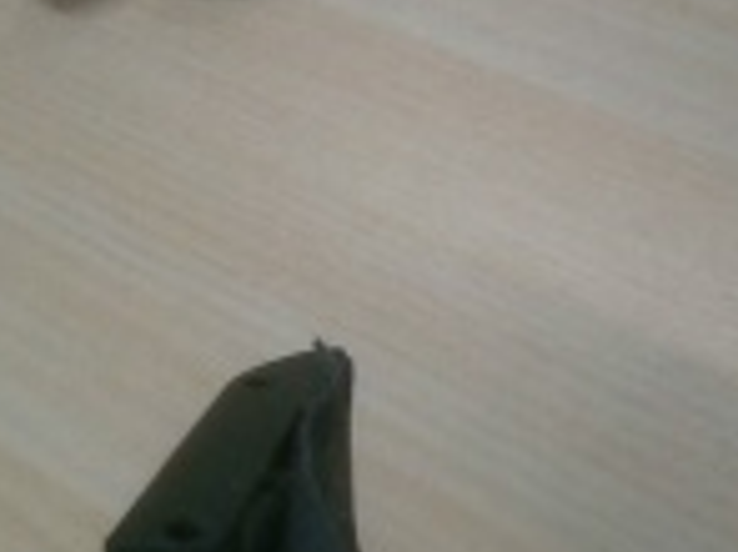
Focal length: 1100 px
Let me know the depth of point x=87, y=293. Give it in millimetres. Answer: 169 mm
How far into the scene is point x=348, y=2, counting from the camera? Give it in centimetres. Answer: 16.9 cm
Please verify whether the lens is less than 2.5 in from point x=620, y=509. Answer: nope
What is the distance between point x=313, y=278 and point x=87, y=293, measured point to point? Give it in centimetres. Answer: 3.7 cm
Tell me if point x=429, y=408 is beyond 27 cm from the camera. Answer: nope
